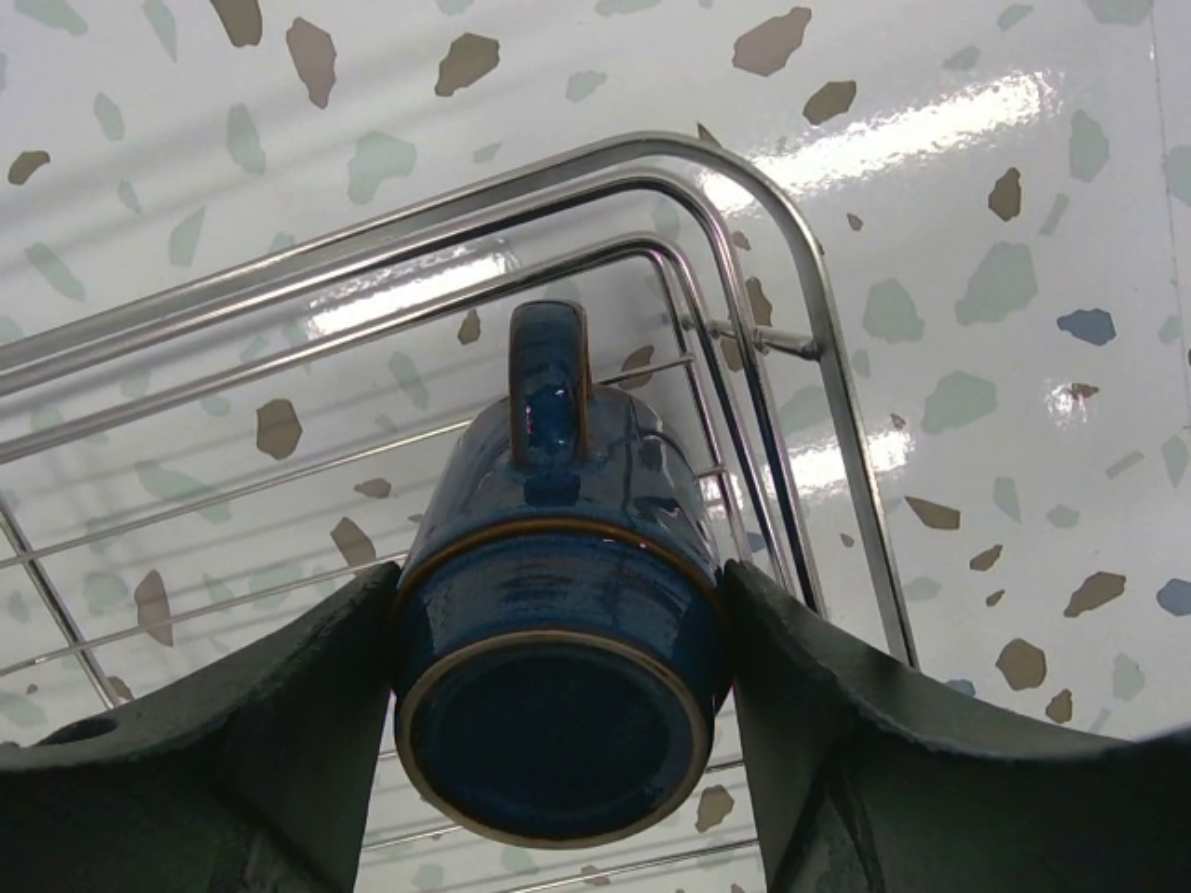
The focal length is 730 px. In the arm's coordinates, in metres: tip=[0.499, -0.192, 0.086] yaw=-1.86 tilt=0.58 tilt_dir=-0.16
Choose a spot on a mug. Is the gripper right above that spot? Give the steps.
Mug: pixel (561, 618)
Spot straight below the gripper: (567, 572)
Gap right in the picture ≈ 0.004 m
Gap up in the picture ≈ 0.012 m, after correcting for the viewing angle (in raw pixels, the point is below the landing spot)
Picture right, in the arm's axes = (cos(yaw), sin(yaw)) = (cos(-1.86), sin(-1.86)) = (-0.285, -0.958)
Picture up, in the arm's axes = (-sin(yaw), cos(yaw)) = (0.958, -0.285)
Move = gap right × picture right + gap up × picture up = 0.004 × (-0.285, -0.958) + 0.012 × (0.958, -0.285) = (0.010, -0.007) m
Target = tip + move = (0.499, -0.192) + (0.010, -0.007) = (0.509, -0.199) m
Length of the move = √(0.010² + (-0.007)²) = 0.012 m
Lined up (within 0.02 m)? 0.012 < 0.02, so yes
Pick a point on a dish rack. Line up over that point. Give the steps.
Dish rack: pixel (726, 408)
Spot straight below the gripper: (567, 572)
Gap right in the picture ≈ 0.037 m
Gap up in the picture ≈ 0.020 m
Picture right, in the arm's axes = (cos(yaw), sin(yaw)) = (cos(-1.86), sin(-1.86)) = (-0.285, -0.958)
Picture up, in the arm's axes = (-sin(yaw), cos(yaw)) = (0.958, -0.285)
Move = gap right × picture right + gap up × picture up = 0.037 × (-0.285, -0.958) + 0.020 × (0.958, -0.285) = (0.009, -0.041) m
Target = tip + move = (0.499, -0.192) + (0.009, -0.041) = (0.508, -0.233) m
Length of the move = √(0.009² + (-0.041)²) = 0.042 m
Lined up already (within 0.02 m)? 0.042 ≥ 0.02, so no
